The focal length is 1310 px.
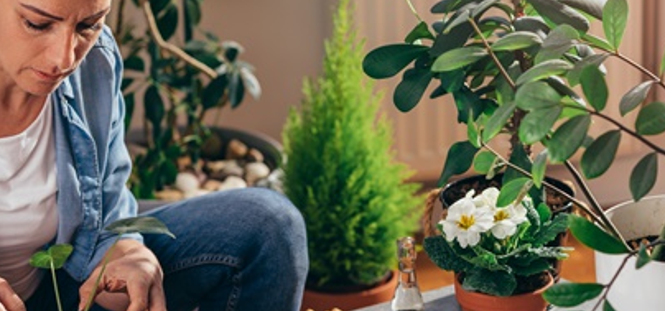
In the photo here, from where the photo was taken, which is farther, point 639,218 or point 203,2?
point 203,2

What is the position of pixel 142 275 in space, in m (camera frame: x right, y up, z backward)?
(-0.24, -0.15, -1.66)

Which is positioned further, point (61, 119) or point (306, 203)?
point (306, 203)

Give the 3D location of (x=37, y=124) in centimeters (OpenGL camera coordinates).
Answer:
(-41, 4, -182)

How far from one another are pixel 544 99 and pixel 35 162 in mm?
847

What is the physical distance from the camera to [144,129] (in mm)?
2874

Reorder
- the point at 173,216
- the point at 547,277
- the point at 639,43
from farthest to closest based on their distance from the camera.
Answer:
the point at 639,43 > the point at 173,216 > the point at 547,277

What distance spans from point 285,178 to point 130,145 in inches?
16.4

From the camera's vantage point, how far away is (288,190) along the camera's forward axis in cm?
268

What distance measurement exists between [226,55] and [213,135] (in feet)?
0.76

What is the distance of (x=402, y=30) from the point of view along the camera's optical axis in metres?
3.00

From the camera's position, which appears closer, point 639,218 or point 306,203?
point 639,218

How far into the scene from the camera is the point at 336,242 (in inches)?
103

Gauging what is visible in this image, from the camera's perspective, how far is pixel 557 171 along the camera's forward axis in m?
3.33

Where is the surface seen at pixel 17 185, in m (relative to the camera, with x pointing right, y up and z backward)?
(-0.44, -0.04, -1.82)

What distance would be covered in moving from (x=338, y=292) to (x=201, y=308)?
0.65 m

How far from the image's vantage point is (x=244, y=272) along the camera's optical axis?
6.56ft

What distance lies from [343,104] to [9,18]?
1117 mm

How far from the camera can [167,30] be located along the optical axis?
2780 millimetres

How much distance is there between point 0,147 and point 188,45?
1017mm

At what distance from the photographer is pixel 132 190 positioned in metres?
2.75

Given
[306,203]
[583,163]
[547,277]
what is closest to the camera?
[583,163]

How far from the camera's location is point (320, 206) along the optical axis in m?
2.61
